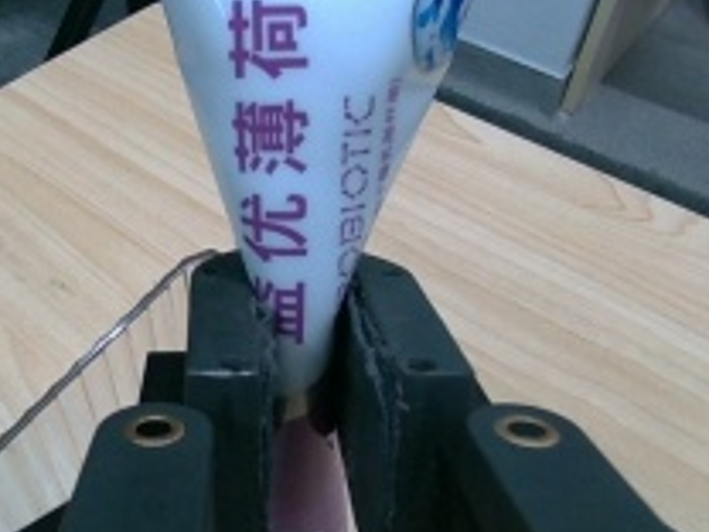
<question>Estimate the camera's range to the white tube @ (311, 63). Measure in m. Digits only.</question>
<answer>0.073</answer>
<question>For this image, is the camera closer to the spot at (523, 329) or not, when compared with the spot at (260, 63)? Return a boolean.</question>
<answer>False</answer>
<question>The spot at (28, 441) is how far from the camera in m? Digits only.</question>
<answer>0.135</answer>
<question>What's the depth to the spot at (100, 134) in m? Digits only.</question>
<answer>0.348</answer>
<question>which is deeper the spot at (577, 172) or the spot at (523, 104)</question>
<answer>spot at (523, 104)</answer>
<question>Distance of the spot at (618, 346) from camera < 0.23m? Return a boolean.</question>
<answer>False</answer>
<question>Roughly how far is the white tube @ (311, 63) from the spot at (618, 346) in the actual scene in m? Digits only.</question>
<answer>0.252</answer>
